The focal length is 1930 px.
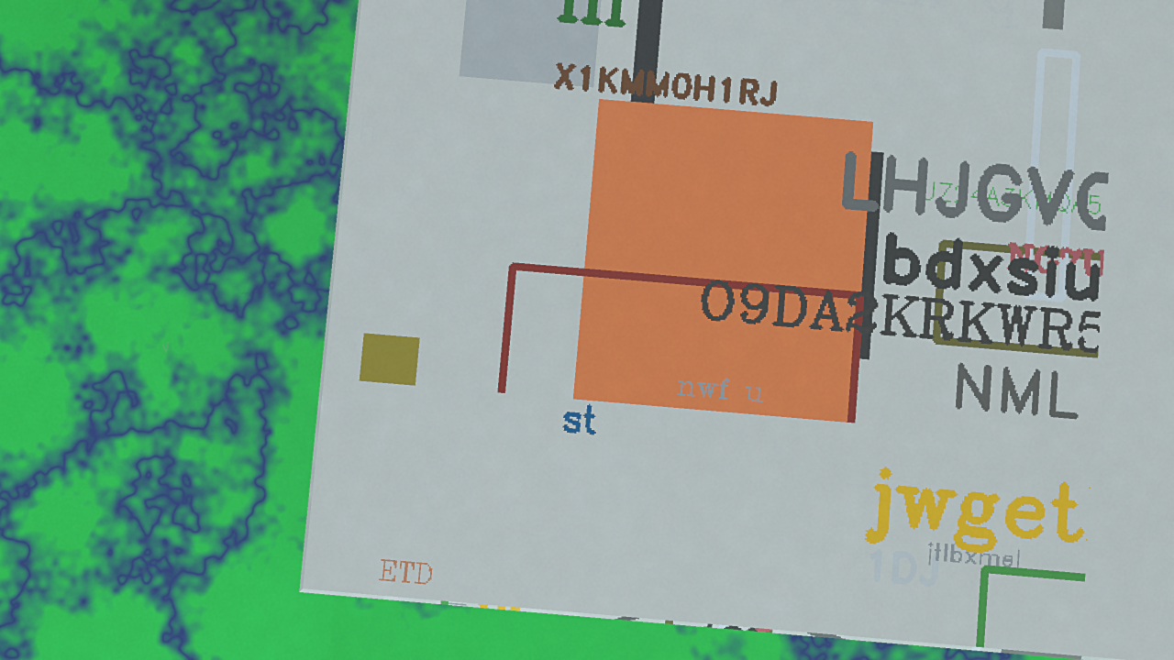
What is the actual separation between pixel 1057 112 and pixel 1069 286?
0.128ft

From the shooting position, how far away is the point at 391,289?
1.386ft

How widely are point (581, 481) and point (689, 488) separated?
23 mm

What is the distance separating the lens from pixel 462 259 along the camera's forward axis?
42.3cm

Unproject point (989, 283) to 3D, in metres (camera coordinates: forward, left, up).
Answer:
(0.422, -0.088, 0.010)

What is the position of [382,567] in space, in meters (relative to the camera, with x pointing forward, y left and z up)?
(0.416, 0.044, -0.051)

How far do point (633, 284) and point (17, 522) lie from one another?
0.170 m

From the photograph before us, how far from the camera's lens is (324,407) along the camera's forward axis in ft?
1.377

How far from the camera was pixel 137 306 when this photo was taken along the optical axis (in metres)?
0.481

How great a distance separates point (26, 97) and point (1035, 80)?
24.8 cm

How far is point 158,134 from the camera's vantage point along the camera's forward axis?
0.485 metres

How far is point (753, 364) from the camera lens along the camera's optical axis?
420 millimetres

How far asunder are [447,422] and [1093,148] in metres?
0.155

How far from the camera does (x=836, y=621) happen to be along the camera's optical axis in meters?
0.415

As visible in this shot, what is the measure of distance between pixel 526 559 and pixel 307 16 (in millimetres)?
159

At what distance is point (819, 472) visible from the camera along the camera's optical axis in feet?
1.371

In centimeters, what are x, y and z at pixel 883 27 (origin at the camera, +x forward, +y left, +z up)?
(42.8, -6.6, 6.7)

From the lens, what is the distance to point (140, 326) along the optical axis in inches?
18.90
